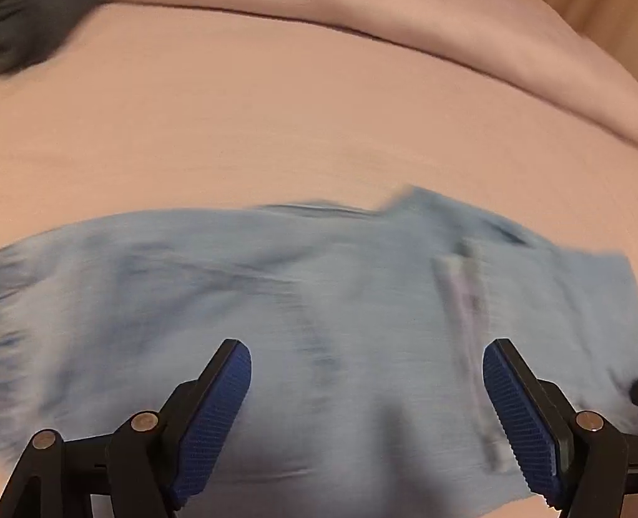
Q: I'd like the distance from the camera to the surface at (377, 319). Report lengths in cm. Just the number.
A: 18.5
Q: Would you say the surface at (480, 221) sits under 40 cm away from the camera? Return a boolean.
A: true
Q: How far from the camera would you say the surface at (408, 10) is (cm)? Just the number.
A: 42.0
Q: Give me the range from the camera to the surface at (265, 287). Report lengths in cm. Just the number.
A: 18.4
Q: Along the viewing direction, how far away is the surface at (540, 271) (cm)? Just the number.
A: 23.2
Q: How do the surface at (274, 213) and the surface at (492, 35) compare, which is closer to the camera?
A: surface at (274, 213)
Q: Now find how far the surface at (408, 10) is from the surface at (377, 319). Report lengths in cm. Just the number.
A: 43.8
